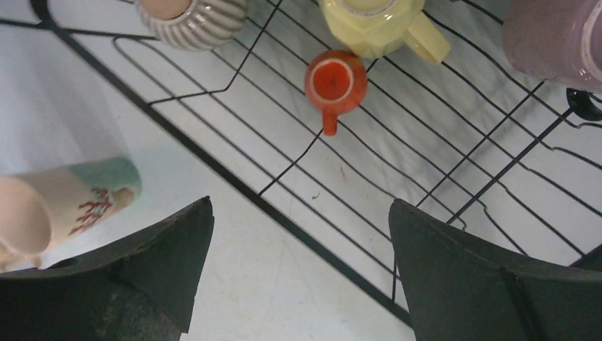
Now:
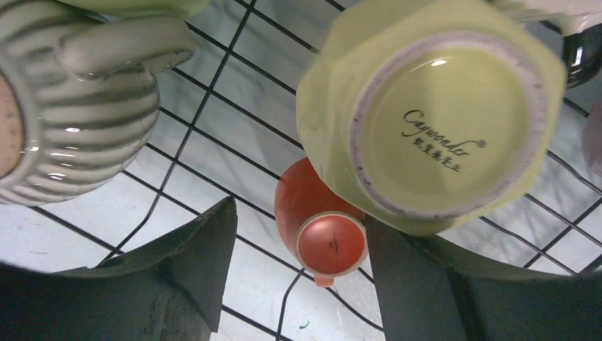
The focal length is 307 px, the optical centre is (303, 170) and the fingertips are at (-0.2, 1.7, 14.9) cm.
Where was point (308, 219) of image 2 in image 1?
[320, 64]
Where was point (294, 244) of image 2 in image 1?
[311, 78]
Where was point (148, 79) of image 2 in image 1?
[243, 0]
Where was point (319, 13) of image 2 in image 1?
out of view
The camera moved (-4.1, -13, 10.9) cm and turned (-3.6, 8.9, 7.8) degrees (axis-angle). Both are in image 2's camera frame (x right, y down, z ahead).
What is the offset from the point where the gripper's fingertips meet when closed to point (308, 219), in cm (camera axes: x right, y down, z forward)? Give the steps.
Match in image 1: (320, 64)
Lens distortion: small
With the camera's turn undone = (320, 64) rotated by (3.6, -8.9, -7.8) degrees = (256, 43)
Disparity in y = 43 - 219 = -176 px
Pixels from centre = 43 - 170 = -127 px
Depth = (focal length * move down - pixels from centre * move ahead) / disparity = (307 * (-13) - (-127) * 10.9) / (-176) = (-3991 - (-1384.3)) / (-176) = -2606.7 / (-176) = 14.8 cm
Right of the camera = (x - centre x) * depth / focal length = (308 - 303) * 14.8 / 307 = 0.2 cm
Down from the camera = (y - centre y) * depth / focal length = (219 - 170) * 14.8 / 307 = 2.4 cm
From the fingertips = (right, down, depth) - fingertips = (0.2, 2.4, 14.8) - (-0.2, 1.7, 14.9) = (0.4, 0.7, -0.1) cm
If I closed now, would that point be between the fingertips? yes
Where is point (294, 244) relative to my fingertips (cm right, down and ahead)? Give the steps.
Match in image 1: (311, 78)
Lens distortion: small
With the camera's turn undone = (311, 78) rotated by (3.6, -8.9, -7.8) degrees = (248, 58)
Disparity in y = 58 - 244 = -186 px
Pixels from centre = 58 - 170 = -112 px
Depth = (focal length * move down - pixels from centre * move ahead) / disparity = (307 * (-13) - (-112) * 10.9) / (-186) = (-3991 - (-1220.8)) / (-186) = -2770.2 / (-186) = 14.9 cm
Right of the camera = (x - centre x) * depth / focal length = (294 - 303) * 14.9 / 307 = -0.4 cm
Down from the camera = (y - centre y) * depth / focal length = (244 - 170) * 14.9 / 307 = 3.6 cm
From the fingertips = (right, down, depth) - fingertips = (-0.4, 3.6, 14.9) - (-0.2, 1.7, 14.9) = (-0.2, 1.9, 0.0) cm
If I closed now, would that point be between the fingertips? maybe
